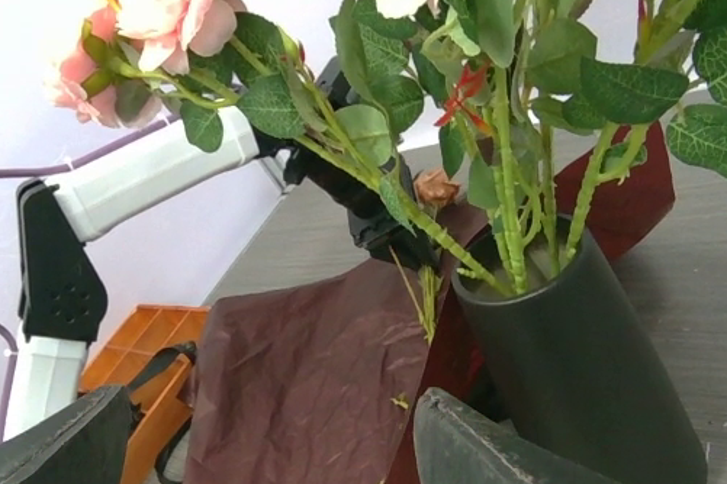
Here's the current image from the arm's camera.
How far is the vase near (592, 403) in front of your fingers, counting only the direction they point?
9.6 cm
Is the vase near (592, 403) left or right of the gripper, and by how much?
16.7 cm to the right
